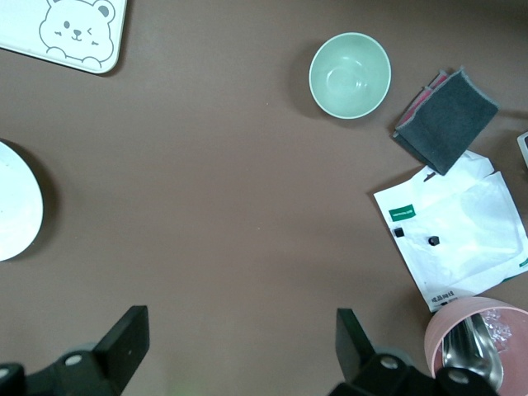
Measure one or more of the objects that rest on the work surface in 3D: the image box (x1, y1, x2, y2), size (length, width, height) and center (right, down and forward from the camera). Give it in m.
- green bowl: [309, 33, 391, 119], [0.117, 0.115, 0.047], [0.129, -0.186, 0.493] m

